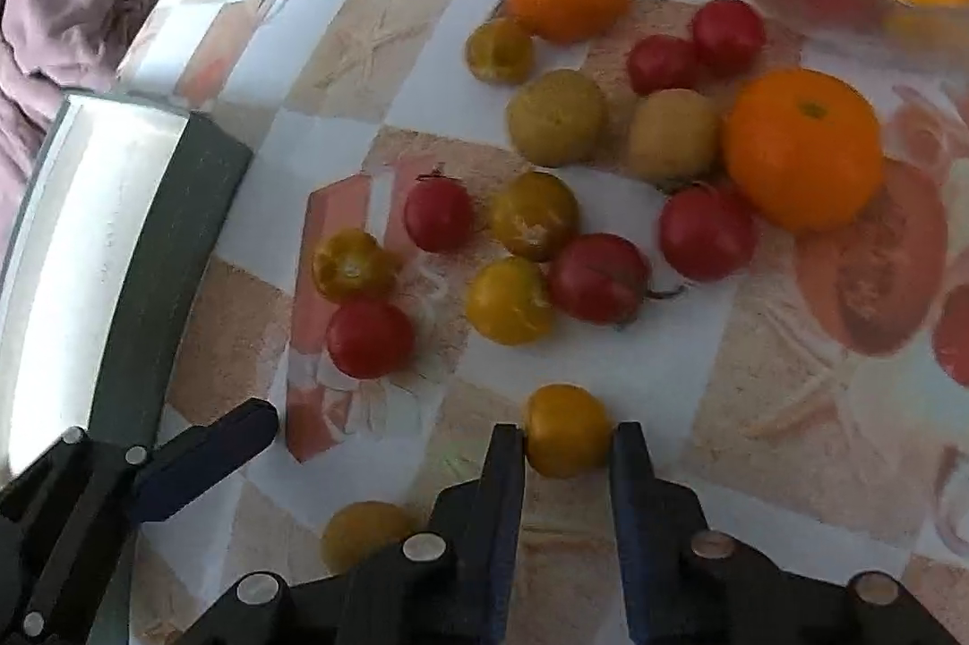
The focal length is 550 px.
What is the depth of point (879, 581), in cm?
6.6
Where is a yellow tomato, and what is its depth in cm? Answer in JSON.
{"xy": [567, 429], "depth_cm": 11.8}
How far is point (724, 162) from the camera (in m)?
0.126
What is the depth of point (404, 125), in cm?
17.5
